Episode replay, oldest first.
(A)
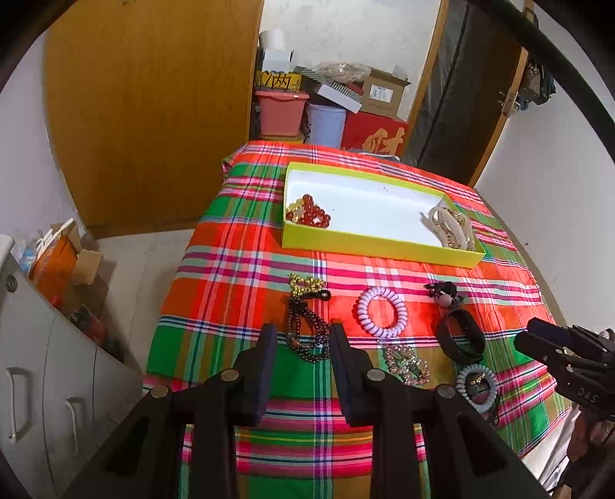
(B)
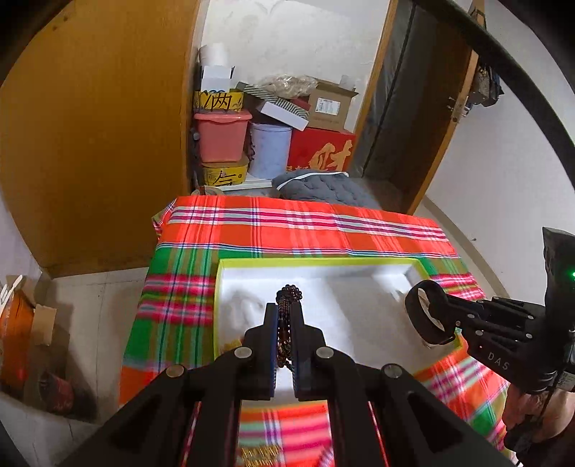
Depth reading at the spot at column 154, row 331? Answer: 18.6 cm
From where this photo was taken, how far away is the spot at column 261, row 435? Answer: 13.9 cm
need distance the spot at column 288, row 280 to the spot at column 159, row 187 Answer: 54.7 cm
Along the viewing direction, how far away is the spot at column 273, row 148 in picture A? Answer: 42.6 cm
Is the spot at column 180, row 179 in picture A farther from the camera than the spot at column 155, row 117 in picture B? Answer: yes
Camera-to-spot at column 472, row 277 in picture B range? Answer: 34.3 cm
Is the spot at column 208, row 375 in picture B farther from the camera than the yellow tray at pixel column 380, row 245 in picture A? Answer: no
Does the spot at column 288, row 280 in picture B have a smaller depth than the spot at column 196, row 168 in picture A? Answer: yes
